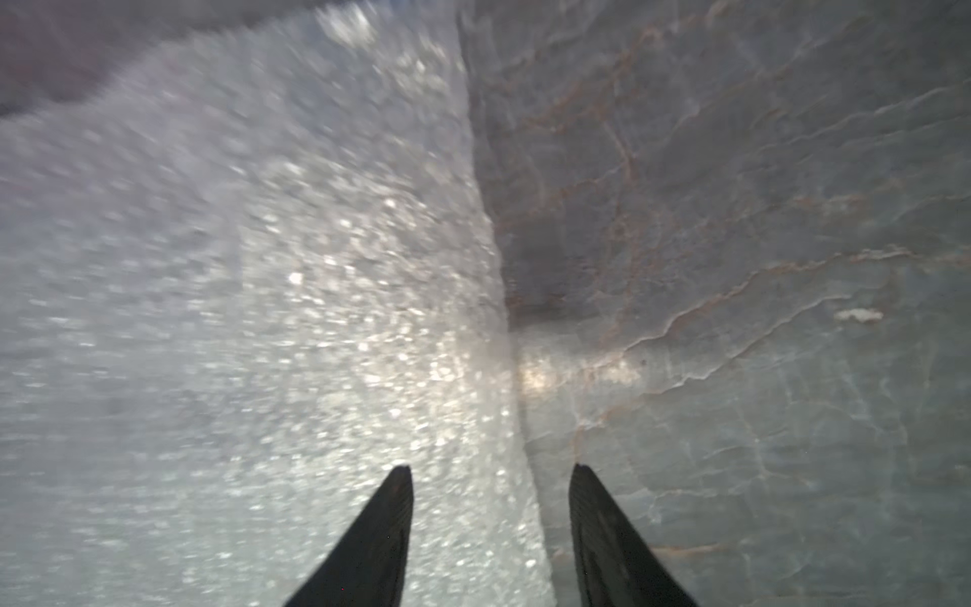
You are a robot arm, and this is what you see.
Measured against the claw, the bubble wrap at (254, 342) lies left.
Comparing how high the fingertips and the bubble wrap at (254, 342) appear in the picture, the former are lower.
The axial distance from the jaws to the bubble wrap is 6.1 centimeters.
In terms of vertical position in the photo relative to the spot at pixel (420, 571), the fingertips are further up.
